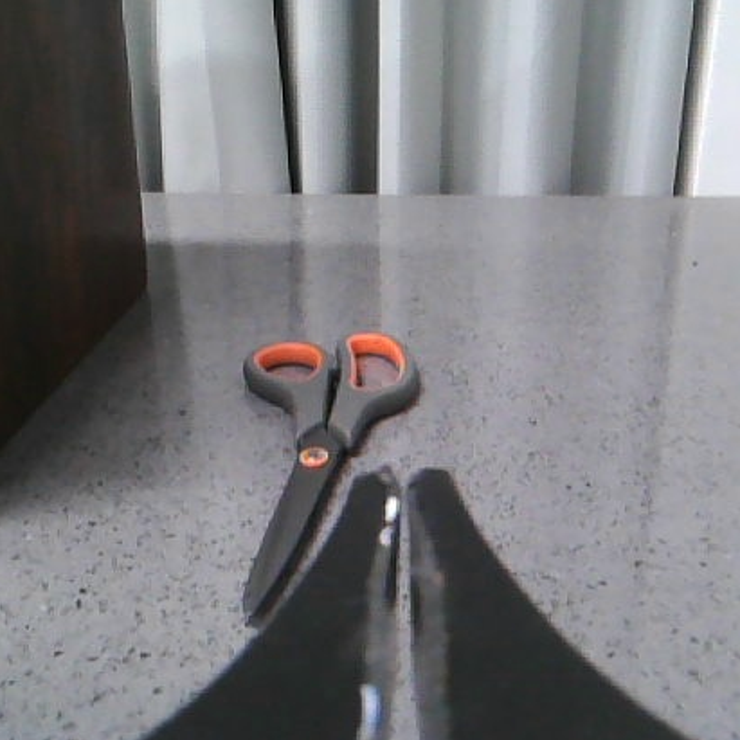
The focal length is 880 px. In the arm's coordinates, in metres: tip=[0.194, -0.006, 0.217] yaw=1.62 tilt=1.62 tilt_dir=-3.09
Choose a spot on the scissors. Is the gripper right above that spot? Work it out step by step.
Scissors: at (323, 404)
Where the gripper would land: below the image
Error right in the image ≈ -0.033 m
Error up in the image ≈ 0.232 m
Image right, in the arm's axes = (cos(yaw), sin(yaw)) = (cos(1.62), sin(1.62)) = (-0.049, 0.999)
Image up, in the arm's axes = (-sin(yaw), cos(yaw)) = (-0.999, -0.049)
Move = error right × image right + error up × image up = -0.033 × (-0.049, 0.999) + 0.232 × (-0.999, -0.049) = (-0.230, -0.044) m
Target = tip + move = (0.194, -0.006) + (-0.230, -0.044) = (-0.036, -0.050) m
Distance to move = √((-0.230)² + (-0.044)²) = 0.234 m
Lined up (within 0.02 m)? 0.234 ≥ 0.02, so no
